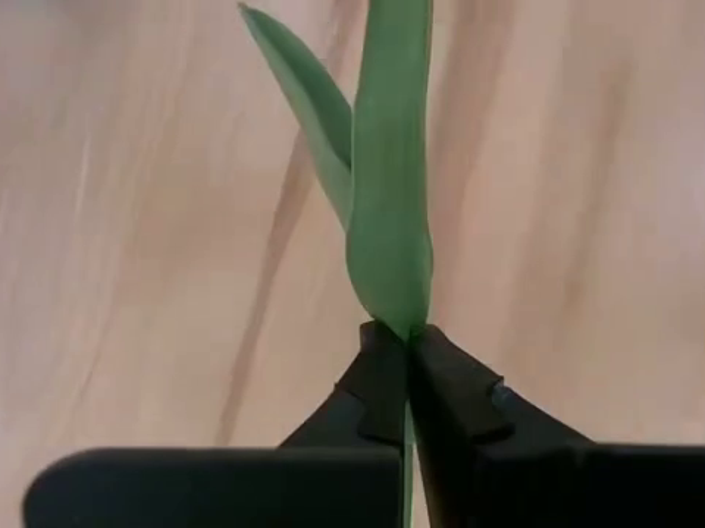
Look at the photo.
**How distant is the spot at <548, 297> from the spot at <284, 361>, in cm? Digits only.**
10.3

**hey which is further back, the spot at <282, 467> or the spot at <453, 103>**
spot at <453, 103>

**Camera-to-spot at <397, 295> range, in cm? Digits only.**
10.6

**Distance of the spot at <397, 295> relative to the spot at <96, 179>, in cm? Digits only.**
12.3

**the depth at the spot at <622, 145>, in cm? Digits only.**
18.9

**Quick one: depth of the spot at <96, 179>, in cm? Digits only.**
16.8

**From the spot at <282, 467>, how far is the spot at <622, 145>, in cm? Digits only.**
20.1

**What's the camera depth reading for the spot at <284, 361>, in cm? Digits only.**
17.1

